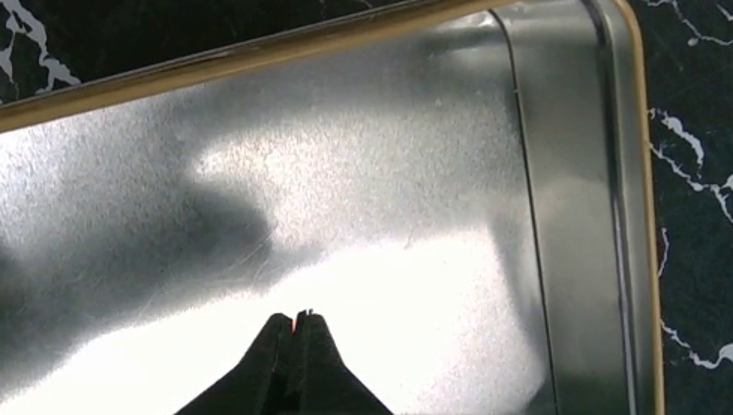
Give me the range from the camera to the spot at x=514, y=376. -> Roughly 22.9 cm.
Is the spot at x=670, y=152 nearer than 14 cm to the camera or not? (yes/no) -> No.
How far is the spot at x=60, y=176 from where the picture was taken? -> Roughly 16.0 cm.
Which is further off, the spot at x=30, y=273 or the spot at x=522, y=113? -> The spot at x=522, y=113.
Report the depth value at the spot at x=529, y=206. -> Roughly 21.3 cm.
